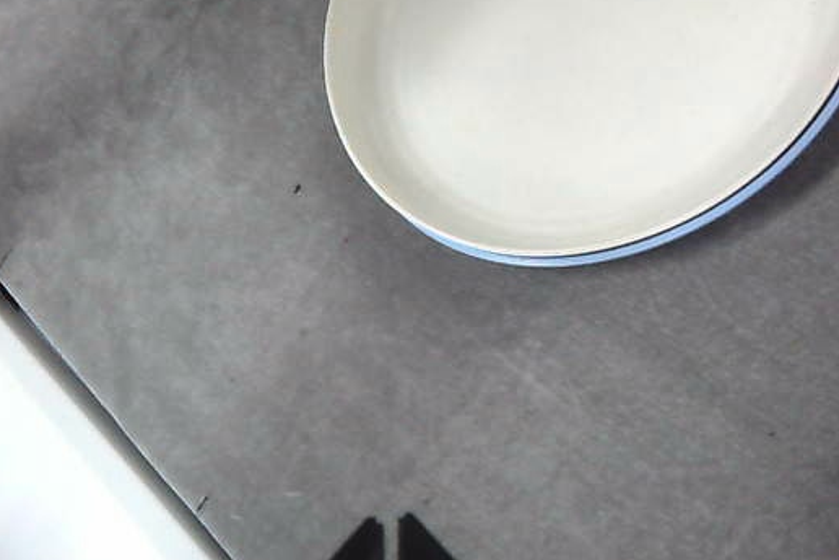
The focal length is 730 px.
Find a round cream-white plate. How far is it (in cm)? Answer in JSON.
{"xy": [586, 106], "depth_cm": 29.3}
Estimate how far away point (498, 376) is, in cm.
29.4
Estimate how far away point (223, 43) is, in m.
0.40
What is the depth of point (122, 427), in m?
0.38
